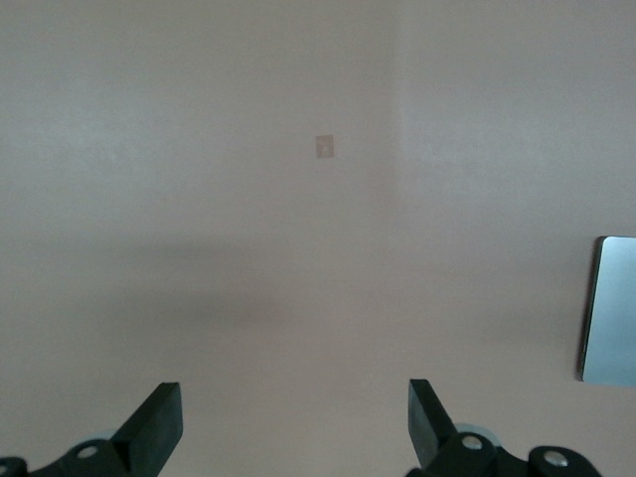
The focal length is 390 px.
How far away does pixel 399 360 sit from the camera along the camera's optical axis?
0.552 m

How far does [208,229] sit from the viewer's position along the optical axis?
538mm

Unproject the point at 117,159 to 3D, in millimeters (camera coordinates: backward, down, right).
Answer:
(-529, -115, -281)

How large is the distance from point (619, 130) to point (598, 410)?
0.393 metres

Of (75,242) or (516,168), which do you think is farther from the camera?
(75,242)

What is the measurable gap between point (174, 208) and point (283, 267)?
17.3cm

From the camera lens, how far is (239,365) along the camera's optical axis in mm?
561

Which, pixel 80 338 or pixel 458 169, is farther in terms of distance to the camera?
pixel 80 338

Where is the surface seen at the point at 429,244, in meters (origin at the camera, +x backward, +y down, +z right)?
(-0.530, 0.003, 0.149)

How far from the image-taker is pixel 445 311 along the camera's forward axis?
1.774 feet

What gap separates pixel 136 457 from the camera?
11.5 cm

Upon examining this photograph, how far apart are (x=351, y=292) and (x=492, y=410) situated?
272 mm

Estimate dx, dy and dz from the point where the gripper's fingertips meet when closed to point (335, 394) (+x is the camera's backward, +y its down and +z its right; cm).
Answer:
(-39.7, 15.9, 3.1)

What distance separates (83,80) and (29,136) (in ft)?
0.364

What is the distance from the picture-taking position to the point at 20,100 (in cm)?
52.4

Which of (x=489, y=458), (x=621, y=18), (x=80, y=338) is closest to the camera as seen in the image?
(x=489, y=458)

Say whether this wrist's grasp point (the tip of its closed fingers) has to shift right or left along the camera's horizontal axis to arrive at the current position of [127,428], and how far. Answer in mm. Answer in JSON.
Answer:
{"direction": "left", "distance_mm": 49}

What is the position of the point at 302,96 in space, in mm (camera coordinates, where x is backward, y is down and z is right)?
(-510, -194, -25)

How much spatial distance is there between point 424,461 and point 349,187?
0.452 metres

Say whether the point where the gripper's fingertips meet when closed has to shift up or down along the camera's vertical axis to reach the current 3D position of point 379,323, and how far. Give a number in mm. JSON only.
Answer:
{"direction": "down", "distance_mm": 52}

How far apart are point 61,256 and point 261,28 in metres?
0.426

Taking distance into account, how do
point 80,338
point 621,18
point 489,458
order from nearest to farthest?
point 489,458, point 621,18, point 80,338

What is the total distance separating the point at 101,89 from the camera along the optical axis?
20.39 inches

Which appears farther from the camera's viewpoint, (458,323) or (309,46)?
(458,323)

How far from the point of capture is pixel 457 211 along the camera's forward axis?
0.522 meters

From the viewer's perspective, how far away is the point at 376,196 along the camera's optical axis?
0.524 metres

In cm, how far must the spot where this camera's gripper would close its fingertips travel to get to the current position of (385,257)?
38.5
